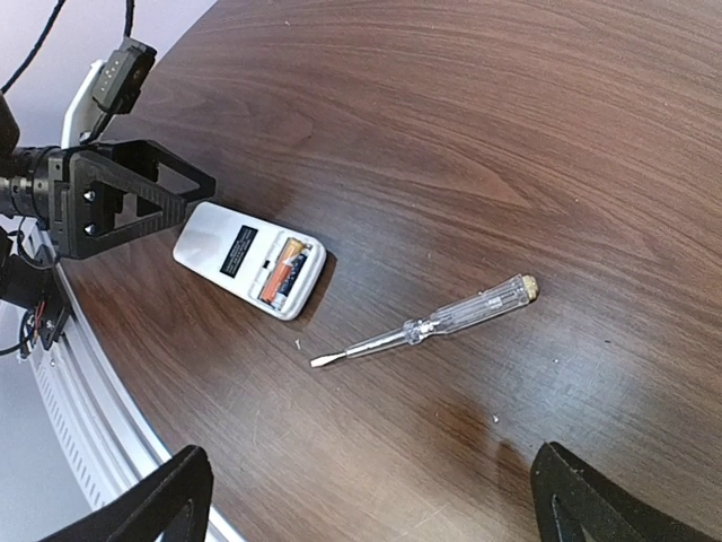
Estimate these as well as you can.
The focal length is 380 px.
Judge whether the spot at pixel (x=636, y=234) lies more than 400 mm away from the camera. No
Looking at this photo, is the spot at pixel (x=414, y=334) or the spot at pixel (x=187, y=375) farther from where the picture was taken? That would be the spot at pixel (x=187, y=375).
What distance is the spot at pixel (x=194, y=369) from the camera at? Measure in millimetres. The depth is 253 mm.
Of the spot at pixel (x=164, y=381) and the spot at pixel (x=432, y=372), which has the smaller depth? The spot at pixel (x=432, y=372) sits closer.
